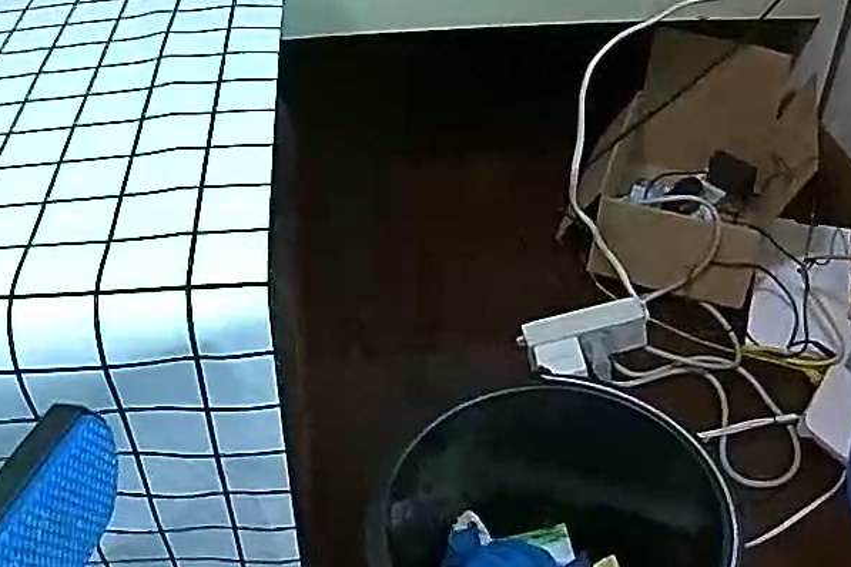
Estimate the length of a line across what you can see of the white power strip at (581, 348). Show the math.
Physical size ≈ 13.2 cm
Edge pixels: (530, 361), (648, 332)
Apparent size = sqrt((648 - 530)^2 + (361 - 332)^2) = 122 px
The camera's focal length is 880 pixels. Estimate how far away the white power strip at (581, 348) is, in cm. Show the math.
Depth = focal length * physical size / apparent size = 880 * 13.2 / 122 = 95.2 cm
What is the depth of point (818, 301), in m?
0.967
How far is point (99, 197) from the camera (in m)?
0.444
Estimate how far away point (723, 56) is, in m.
1.130
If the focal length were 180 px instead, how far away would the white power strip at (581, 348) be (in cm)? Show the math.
Depth = focal length * physical size / apparent size = 180 * 13.2 / 122 = 19.5 cm
